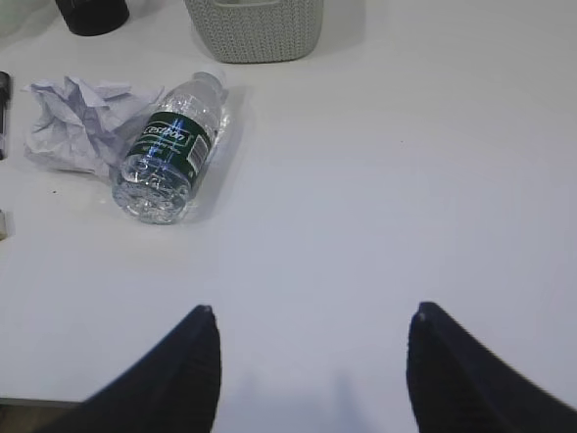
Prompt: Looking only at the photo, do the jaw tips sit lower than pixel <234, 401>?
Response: No.

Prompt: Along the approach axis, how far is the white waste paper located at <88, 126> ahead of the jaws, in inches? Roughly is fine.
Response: Measured along the approach axis, the fingertips are short of the white waste paper located at <88, 126> by 12 inches.

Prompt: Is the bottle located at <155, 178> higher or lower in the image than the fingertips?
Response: In the image, the bottle located at <155, 178> appears higher than the fingertips.

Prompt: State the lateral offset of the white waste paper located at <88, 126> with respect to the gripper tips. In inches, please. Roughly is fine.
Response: The side-to-side move that centers the gripper on the white waste paper located at <88, 126> is 7 inches to the left.

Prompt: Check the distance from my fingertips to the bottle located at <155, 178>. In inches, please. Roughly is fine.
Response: The bottle located at <155, 178> is located 12 inches from the end effector's fingertips.

